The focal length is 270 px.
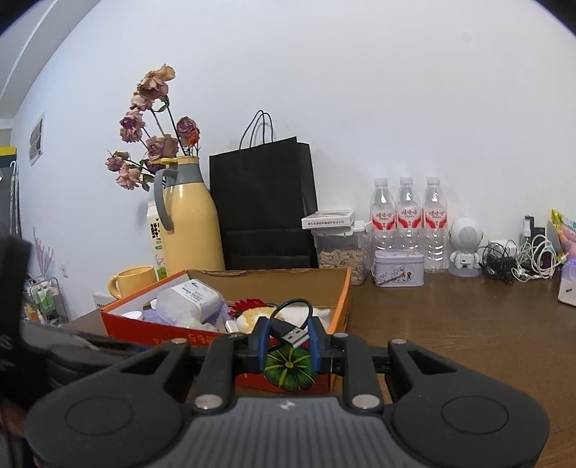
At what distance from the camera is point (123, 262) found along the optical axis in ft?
3.268

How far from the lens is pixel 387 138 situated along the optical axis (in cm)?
57.6

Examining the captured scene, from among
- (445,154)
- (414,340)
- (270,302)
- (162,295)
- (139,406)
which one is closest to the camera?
(139,406)

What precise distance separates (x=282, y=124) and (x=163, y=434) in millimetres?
728

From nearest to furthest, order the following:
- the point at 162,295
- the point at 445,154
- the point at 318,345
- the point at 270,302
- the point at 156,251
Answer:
the point at 318,345 → the point at 162,295 → the point at 270,302 → the point at 445,154 → the point at 156,251

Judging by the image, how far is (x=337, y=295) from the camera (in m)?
0.441

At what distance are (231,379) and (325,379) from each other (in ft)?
0.616

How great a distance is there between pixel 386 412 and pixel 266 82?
0.791 metres

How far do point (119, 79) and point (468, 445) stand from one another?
1356mm

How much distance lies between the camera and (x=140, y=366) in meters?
0.070

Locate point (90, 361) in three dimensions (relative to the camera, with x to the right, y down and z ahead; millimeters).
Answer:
(-105, 54, 106)

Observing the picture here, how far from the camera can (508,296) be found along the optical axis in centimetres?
37.6

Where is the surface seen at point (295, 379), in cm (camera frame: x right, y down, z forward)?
(0.7, 11.5, 23.7)

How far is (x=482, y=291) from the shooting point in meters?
0.423

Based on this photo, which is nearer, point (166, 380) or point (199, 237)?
point (166, 380)

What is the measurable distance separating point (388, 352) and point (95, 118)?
1.424 metres

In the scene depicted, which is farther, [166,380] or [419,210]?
[419,210]

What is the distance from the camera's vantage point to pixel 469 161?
0.515m

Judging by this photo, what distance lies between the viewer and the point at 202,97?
2.302 feet

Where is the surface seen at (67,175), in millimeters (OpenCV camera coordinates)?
(-1219, -466, 1046)

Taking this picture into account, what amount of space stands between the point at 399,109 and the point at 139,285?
735 millimetres

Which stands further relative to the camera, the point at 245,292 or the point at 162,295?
the point at 245,292

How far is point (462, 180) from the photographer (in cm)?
53.5
